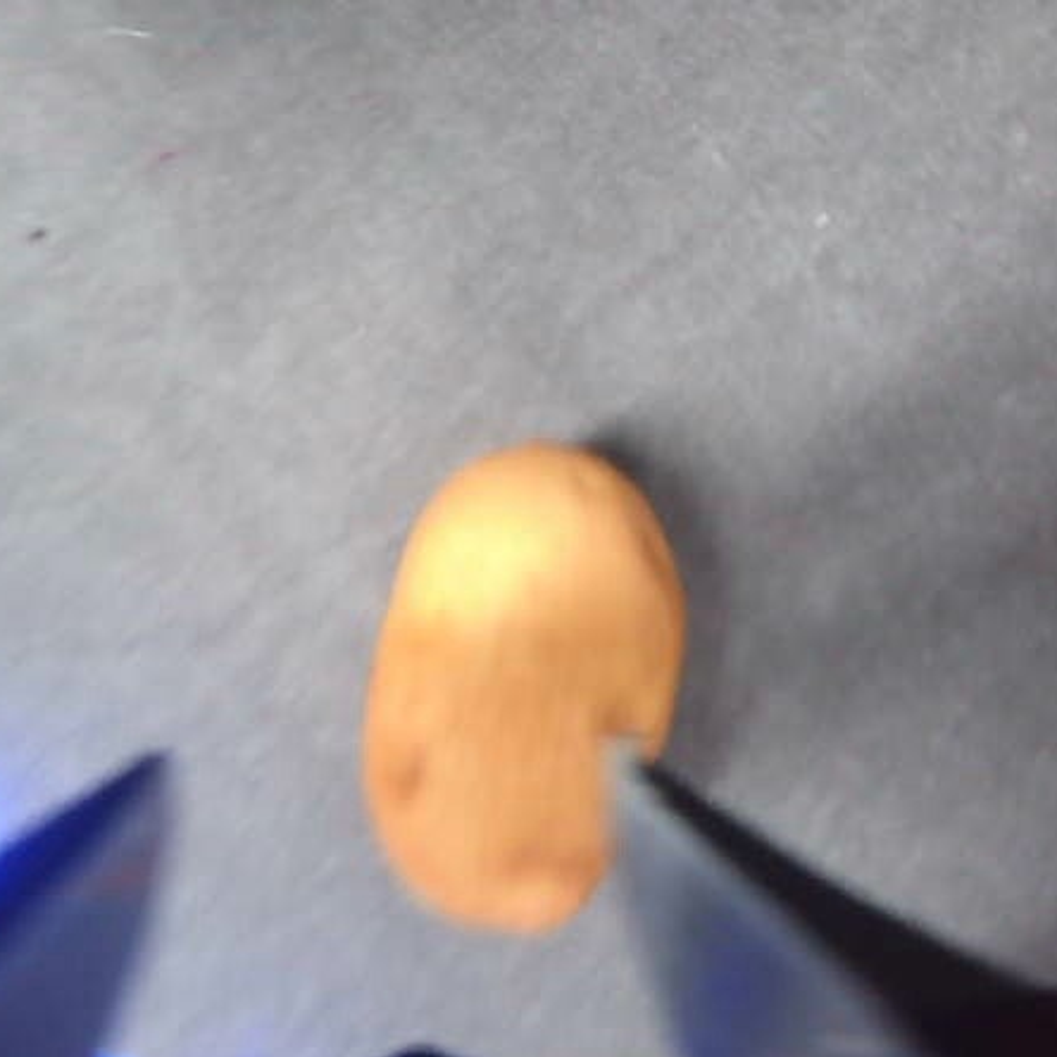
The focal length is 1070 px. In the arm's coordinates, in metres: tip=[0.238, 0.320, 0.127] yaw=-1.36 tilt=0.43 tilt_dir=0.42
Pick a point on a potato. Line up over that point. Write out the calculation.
Potato: at (527, 679)
Going straight down, the gripper lands at: (436, 725)
Gap right in the picture ≈ 0.016 m
Gap up in the picture ≈ 0.009 m
Picture right, in the arm's axes = (cos(yaw), sin(yaw)) = (cos(-1.36), sin(-1.36)) = (0.209, -0.978)
Picture up, in the arm's axes = (-sin(yaw), cos(yaw)) = (0.978, 0.209)
Move = gap right × picture right + gap up × picture up = 0.016 × (0.209, -0.978) + 0.009 × (0.978, 0.209) = (0.012, -0.014) m
Target = tip + move = (0.238, 0.320) + (0.012, -0.014) = (0.250, 0.306) m
Length of the move = √(0.012² + (-0.014)²) = 0.018 m
Lined up already (within 0.02 m)? 0.018 < 0.02, so yes
